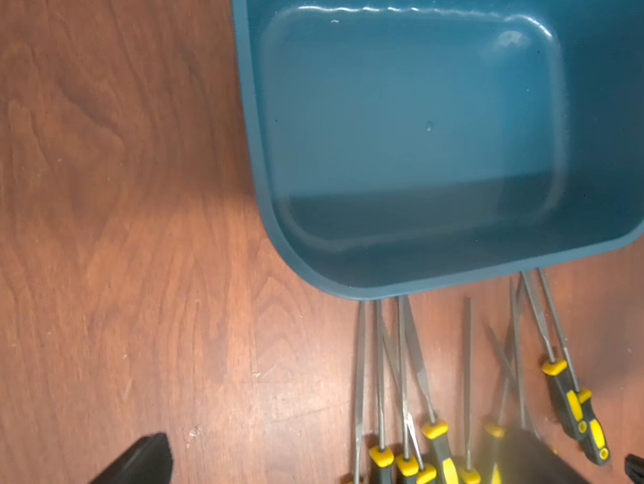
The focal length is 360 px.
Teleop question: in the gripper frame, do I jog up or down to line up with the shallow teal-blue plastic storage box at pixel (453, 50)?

up

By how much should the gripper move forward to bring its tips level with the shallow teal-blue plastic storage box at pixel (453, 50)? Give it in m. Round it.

about 0.20 m

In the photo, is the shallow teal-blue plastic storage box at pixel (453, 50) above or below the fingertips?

above

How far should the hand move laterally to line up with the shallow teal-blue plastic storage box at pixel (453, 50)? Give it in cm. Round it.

right 8 cm

